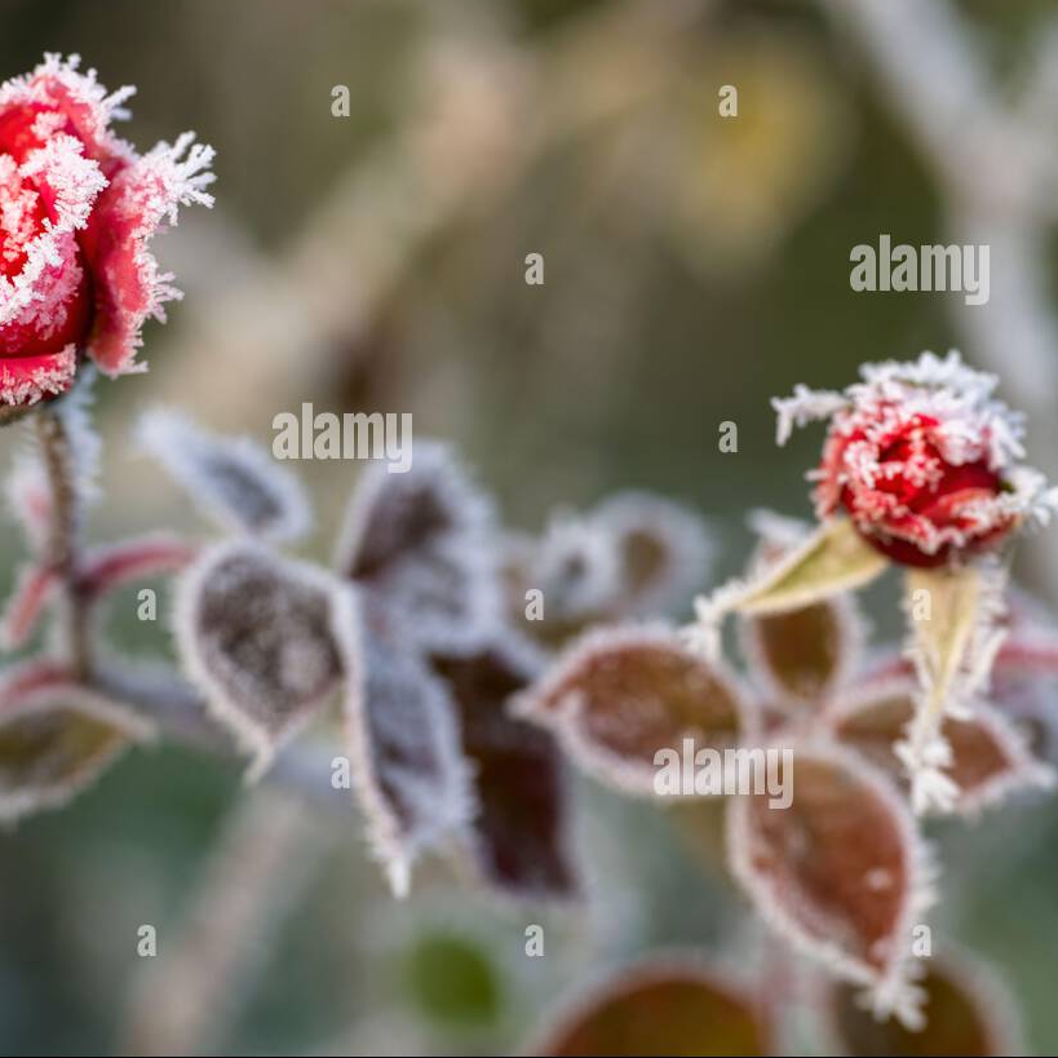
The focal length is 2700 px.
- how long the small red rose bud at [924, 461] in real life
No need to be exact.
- 28 millimeters.
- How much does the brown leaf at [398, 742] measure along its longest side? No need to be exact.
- 31 millimeters.
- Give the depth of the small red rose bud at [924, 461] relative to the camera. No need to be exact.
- 258 millimeters.
